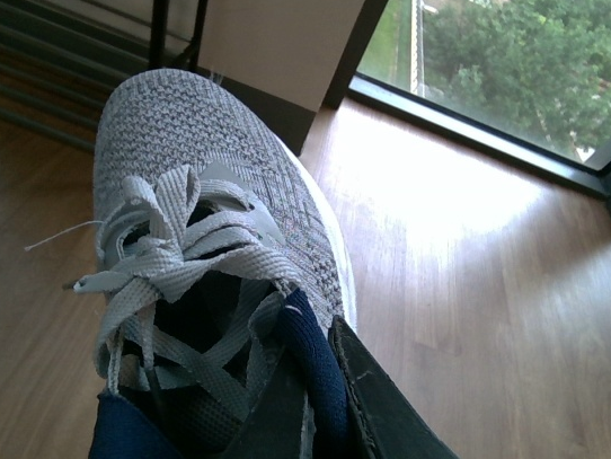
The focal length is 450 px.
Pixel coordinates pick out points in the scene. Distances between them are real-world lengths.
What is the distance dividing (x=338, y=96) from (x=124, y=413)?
1.209 metres

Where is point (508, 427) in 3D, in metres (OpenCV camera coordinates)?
(0.322, 0.314, 0.719)

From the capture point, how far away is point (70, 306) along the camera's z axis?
1.993ft

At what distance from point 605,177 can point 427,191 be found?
69.2 centimetres

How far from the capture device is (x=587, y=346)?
0.910 metres

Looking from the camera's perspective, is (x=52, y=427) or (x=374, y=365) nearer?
(x=374, y=365)

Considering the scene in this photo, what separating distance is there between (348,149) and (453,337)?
49.8 centimetres

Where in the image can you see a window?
(511, 55)

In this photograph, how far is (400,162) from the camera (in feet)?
3.676

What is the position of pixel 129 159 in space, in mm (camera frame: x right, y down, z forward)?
(-58, -23, 145)

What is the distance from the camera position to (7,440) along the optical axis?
0.487m

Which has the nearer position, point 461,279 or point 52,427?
point 52,427

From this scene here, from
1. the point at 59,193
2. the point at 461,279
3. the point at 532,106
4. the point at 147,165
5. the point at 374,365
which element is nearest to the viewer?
the point at 374,365

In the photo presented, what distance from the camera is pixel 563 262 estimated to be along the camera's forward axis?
107.4 centimetres

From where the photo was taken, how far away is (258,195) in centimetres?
14.4

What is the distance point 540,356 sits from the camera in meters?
0.845

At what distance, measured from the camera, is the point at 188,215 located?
0.114 m

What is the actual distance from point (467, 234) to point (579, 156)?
68.6cm
